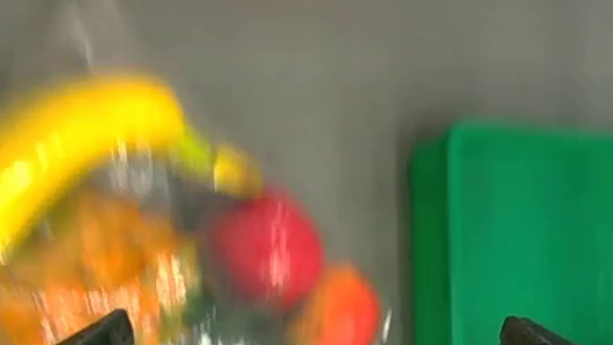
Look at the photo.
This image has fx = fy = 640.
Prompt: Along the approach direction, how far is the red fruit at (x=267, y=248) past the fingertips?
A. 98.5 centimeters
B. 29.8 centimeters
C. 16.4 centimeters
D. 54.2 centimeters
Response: C. 16.4 centimeters

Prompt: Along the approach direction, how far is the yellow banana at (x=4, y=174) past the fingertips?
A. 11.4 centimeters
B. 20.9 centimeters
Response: A. 11.4 centimeters

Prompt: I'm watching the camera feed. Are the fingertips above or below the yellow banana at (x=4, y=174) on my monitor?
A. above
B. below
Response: B. below

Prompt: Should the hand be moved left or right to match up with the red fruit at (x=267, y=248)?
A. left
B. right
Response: A. left

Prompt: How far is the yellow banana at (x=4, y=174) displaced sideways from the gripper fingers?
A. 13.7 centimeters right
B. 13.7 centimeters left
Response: B. 13.7 centimeters left

